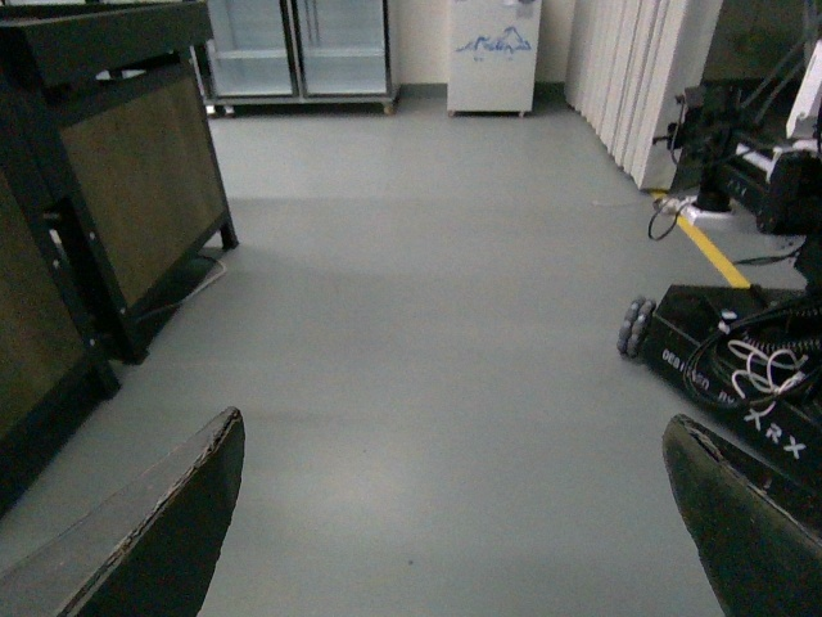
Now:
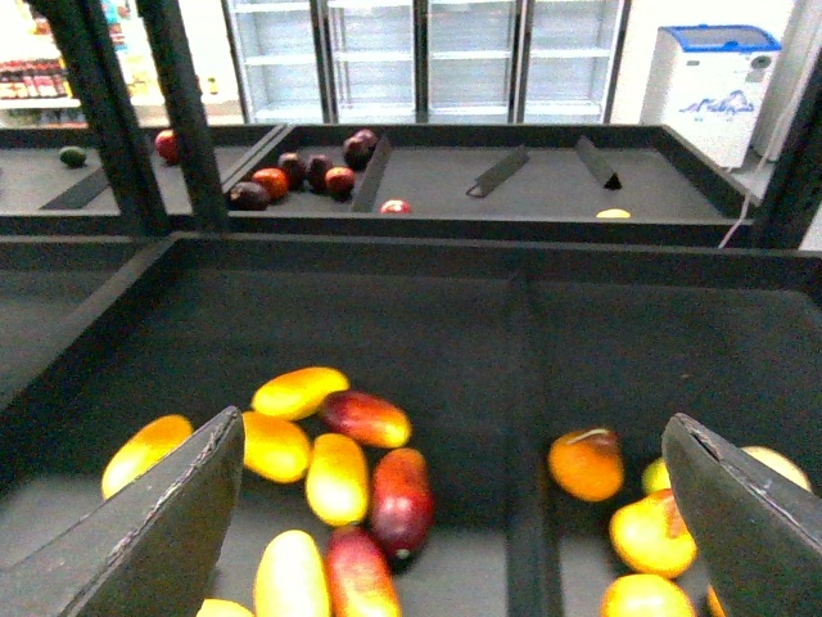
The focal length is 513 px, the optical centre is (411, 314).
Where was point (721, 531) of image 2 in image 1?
on the gripper
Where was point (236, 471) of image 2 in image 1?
on the gripper
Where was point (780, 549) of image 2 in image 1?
on the gripper
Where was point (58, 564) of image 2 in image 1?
on the gripper
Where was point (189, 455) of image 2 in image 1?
on the gripper
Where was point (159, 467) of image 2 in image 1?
on the gripper
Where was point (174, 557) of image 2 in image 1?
on the gripper
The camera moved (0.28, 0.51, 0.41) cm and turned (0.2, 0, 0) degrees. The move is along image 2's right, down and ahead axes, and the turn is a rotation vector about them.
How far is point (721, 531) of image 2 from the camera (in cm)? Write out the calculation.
Same point in image 1: it moves with the camera, so can't triangulate
Depth by eye ~ 8.4 cm
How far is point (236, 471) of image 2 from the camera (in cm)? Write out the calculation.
Same point in image 1: it moves with the camera, so can't triangulate
Depth by eye ~ 9.7 cm
